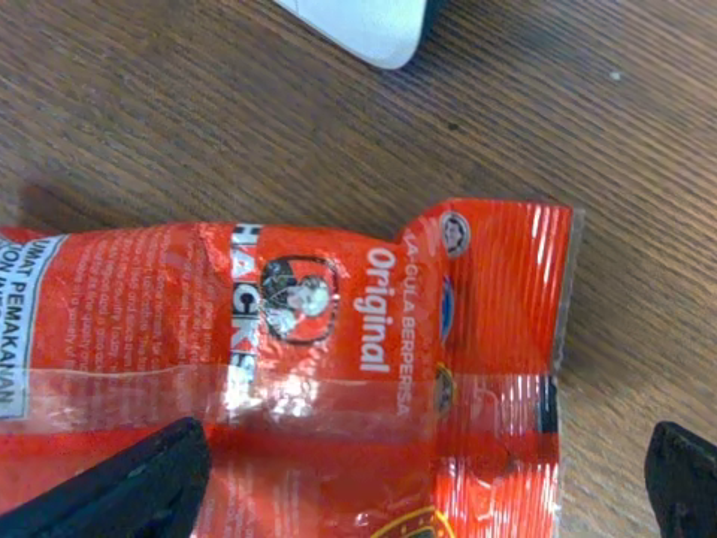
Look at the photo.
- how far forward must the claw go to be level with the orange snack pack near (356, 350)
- roughly 0.010 metres
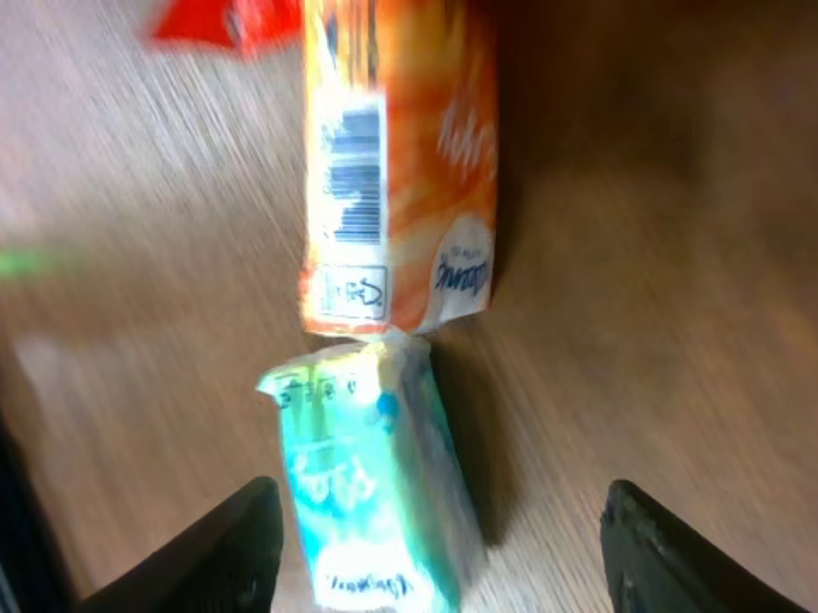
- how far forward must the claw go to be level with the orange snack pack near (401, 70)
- roughly 0.044 metres
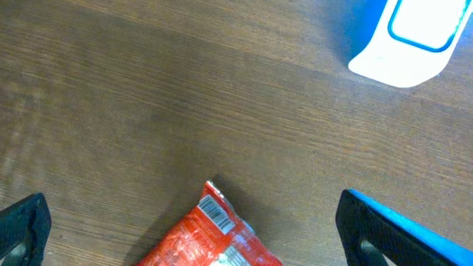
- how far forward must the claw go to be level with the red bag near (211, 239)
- roughly 0.136 metres
